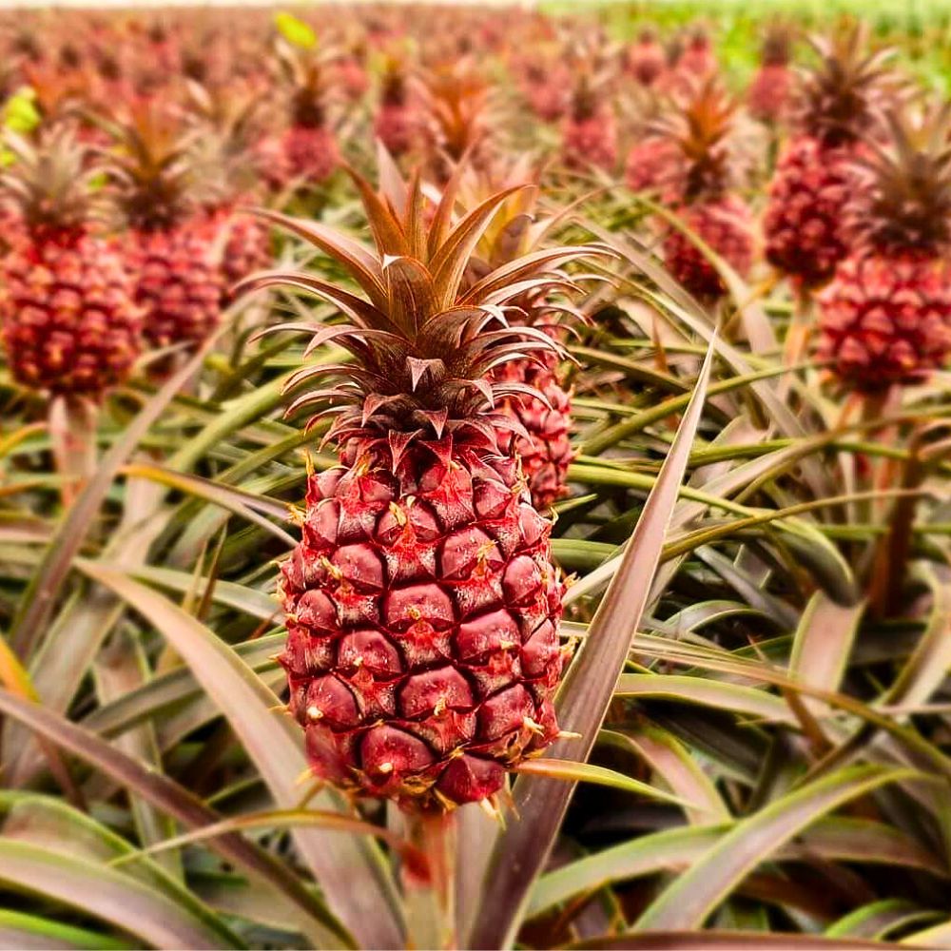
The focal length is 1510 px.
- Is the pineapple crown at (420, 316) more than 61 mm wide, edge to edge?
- yep
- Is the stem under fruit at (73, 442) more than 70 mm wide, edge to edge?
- nope
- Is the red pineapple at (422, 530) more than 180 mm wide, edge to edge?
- nope
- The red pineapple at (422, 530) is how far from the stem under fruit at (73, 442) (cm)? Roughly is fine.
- approx. 71 cm
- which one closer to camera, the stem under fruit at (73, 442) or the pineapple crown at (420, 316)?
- the pineapple crown
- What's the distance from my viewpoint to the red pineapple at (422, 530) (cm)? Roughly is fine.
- approx. 58 cm
